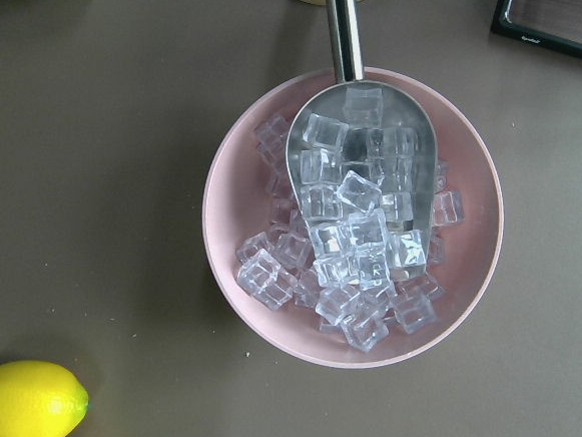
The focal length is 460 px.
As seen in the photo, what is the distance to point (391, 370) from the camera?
39.8 centimetres

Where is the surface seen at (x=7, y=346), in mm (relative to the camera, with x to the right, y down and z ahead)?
(-243, 110, 401)

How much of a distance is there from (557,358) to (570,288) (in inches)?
2.42

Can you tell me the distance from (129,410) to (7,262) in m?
0.166

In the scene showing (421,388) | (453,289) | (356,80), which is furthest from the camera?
(421,388)

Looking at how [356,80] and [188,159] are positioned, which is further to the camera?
[188,159]

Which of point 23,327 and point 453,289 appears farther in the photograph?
point 23,327

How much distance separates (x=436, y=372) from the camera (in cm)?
39.8

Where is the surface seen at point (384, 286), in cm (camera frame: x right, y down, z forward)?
(6.5, 4.7, 32.3)

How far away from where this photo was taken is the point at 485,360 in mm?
397

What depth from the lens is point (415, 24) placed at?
0.402 meters

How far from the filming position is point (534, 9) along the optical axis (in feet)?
1.286

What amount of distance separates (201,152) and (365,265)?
0.590ft

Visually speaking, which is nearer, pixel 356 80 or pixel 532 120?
pixel 356 80

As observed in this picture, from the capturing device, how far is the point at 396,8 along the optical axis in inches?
15.83

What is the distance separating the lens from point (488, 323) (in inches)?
15.65

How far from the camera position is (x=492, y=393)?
0.396m

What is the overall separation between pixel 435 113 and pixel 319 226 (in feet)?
0.361

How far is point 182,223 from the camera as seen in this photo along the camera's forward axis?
40.2cm

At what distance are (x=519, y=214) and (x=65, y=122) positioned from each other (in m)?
0.402

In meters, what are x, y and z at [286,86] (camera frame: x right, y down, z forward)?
(-0.003, -0.087, 0.304)

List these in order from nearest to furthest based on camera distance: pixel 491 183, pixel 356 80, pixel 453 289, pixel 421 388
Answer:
1. pixel 356 80
2. pixel 491 183
3. pixel 453 289
4. pixel 421 388
